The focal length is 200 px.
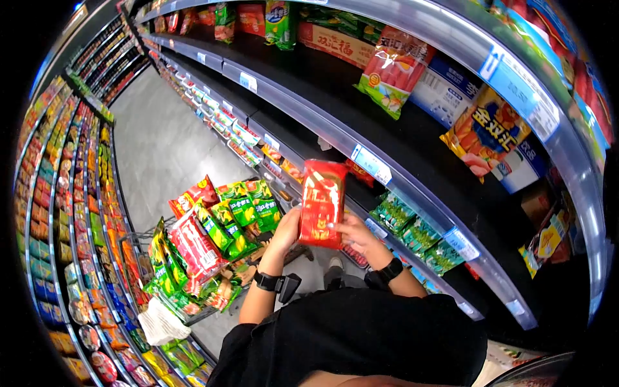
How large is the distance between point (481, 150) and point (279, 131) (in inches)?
24.02

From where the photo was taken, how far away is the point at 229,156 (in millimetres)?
1628

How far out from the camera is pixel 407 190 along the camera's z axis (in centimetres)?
31.6

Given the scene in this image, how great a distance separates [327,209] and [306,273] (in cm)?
104.1

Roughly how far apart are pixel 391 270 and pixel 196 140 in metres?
2.14

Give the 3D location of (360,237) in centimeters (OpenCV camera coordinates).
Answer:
(9.7, 9.9, 42.4)

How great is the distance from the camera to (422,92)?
33.0 centimetres

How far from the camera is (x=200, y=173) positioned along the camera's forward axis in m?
1.63

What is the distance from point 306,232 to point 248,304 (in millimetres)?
209

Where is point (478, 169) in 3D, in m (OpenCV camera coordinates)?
(0.315, -0.045, 0.291)

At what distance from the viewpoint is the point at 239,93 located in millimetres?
704

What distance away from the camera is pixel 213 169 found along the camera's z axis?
5.297 ft

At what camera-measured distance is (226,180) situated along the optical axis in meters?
1.55

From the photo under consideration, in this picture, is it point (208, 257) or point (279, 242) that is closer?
point (279, 242)

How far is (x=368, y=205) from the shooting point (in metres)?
0.62

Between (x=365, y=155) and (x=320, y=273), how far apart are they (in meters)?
1.23

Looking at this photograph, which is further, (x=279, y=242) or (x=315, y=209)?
(x=315, y=209)

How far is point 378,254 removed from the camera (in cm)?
41.4

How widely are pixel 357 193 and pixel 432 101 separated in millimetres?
380

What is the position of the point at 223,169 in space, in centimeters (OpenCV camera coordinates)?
(-82.4, -20.4, 160.9)
